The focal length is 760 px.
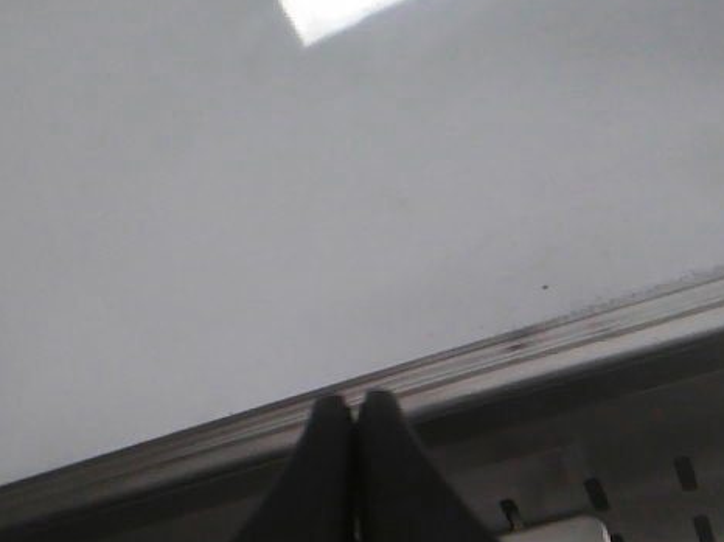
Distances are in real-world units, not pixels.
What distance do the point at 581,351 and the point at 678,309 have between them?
3.3 cm

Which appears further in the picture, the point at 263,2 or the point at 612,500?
the point at 612,500

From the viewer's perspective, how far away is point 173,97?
0.308 meters

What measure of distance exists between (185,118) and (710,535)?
12.27 inches

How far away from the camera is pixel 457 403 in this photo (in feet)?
0.865

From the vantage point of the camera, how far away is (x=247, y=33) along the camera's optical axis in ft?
0.985

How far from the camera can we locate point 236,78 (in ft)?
0.986

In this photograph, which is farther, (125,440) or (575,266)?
(125,440)

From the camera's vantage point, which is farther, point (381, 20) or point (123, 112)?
point (123, 112)

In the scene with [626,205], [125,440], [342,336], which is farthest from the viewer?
[125,440]

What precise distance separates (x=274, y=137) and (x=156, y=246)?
0.065 meters

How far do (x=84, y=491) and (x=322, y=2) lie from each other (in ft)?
0.699

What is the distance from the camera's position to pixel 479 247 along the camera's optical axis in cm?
26.9

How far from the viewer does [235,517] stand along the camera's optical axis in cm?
34.4

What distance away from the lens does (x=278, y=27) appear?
0.974ft

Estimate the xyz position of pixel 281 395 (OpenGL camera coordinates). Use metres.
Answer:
(-0.030, -0.046, -0.285)

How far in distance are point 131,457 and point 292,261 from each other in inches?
3.95

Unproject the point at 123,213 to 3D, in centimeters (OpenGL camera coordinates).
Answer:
(-9.8, 2.4, -31.0)

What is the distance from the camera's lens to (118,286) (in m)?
0.309

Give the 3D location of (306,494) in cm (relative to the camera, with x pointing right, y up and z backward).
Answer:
(-0.6, -2.4, -8.4)

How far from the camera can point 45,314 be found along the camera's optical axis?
0.317 m

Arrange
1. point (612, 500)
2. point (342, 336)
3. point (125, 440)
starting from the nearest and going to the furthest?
point (342, 336) → point (125, 440) → point (612, 500)

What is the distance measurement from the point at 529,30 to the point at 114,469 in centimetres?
22.9
